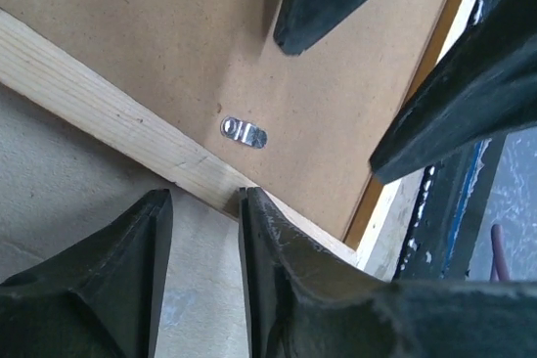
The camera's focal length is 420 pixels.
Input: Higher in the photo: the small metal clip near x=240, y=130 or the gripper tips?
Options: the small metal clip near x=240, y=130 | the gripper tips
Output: the small metal clip near x=240, y=130
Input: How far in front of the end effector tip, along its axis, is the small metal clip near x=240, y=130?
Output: 2.3 centimeters
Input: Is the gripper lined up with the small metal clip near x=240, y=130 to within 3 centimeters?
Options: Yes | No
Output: Yes
